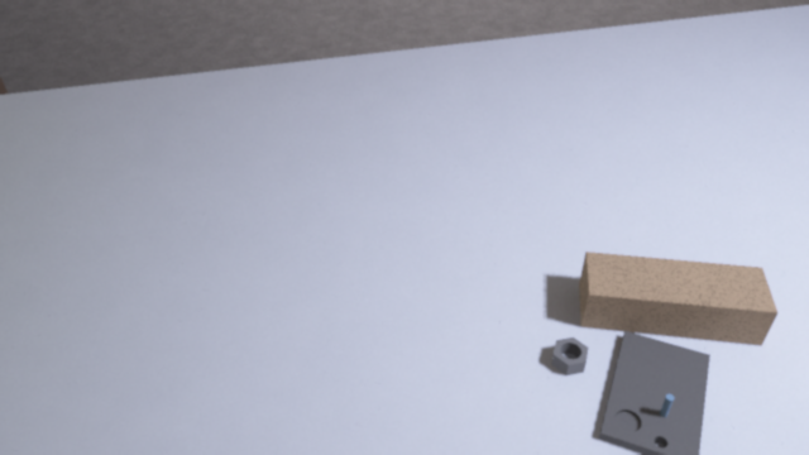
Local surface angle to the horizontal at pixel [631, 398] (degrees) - 0°
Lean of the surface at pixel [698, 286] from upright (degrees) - 90°
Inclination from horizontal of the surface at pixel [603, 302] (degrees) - 89°
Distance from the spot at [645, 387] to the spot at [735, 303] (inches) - 5 inches
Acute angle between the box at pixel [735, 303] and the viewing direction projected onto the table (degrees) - 80°
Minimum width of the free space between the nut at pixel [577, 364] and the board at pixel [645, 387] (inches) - 1 inch
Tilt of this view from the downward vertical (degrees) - 49°
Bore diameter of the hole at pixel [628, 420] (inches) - 1 inch
